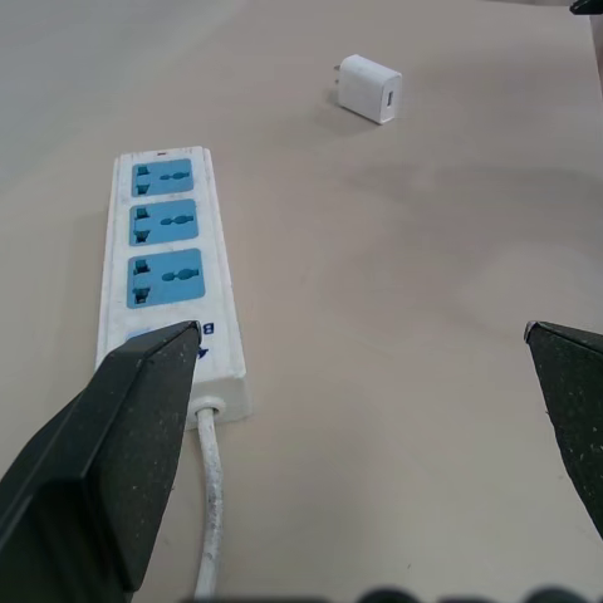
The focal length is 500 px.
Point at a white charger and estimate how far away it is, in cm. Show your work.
Position in the image: (368, 91)
Endpoints: (339, 76), (399, 102)
Span in the image = √((399 - 339)² + (102 - 76)²) = 65 px
Actual span ≈ 5.1 cm
Depth = focal length · actual span / span in the image = 500 · 5.1 / 65 = 39.2 cm
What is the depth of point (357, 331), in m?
0.242
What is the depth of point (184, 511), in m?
0.183
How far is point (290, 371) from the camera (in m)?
0.226
